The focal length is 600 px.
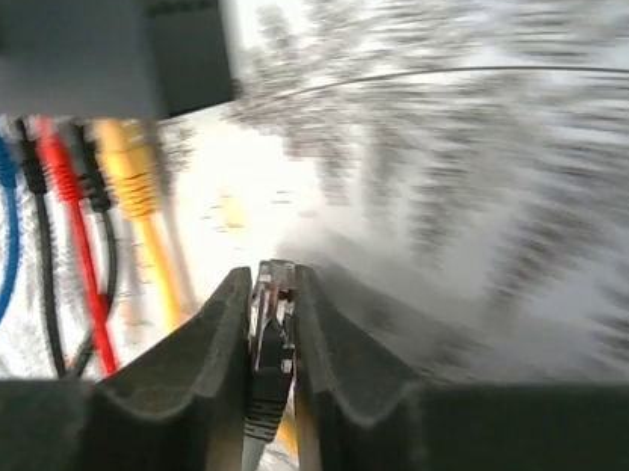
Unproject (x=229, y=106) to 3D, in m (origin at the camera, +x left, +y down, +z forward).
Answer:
(0.022, -0.034, 0.152)

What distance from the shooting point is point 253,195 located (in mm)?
158

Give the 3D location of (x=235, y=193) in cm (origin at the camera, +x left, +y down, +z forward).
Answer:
(2.2, -1.2, 16.3)

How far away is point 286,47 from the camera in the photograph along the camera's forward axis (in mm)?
132

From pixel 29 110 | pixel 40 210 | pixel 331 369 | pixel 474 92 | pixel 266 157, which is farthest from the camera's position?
pixel 40 210

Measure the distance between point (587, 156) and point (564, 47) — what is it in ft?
0.058

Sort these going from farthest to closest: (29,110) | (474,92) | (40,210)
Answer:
1. (40,210)
2. (29,110)
3. (474,92)

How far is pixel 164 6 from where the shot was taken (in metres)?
0.126

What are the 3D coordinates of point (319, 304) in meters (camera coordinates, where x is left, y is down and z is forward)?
(-0.001, 0.013, 0.116)

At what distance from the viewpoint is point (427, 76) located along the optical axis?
112 mm

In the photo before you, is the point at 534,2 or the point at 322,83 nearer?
the point at 534,2

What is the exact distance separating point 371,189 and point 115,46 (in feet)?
0.219

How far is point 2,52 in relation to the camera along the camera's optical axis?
6.90 inches

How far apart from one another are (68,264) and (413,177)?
0.638 feet

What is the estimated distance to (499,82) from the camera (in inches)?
4.05

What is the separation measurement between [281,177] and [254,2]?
0.042m

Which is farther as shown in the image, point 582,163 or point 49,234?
point 49,234

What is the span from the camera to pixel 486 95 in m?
0.106

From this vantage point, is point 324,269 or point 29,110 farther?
point 29,110

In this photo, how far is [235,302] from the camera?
0.378 ft

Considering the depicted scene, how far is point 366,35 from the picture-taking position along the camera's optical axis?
0.384 feet

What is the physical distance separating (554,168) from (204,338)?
0.065 m
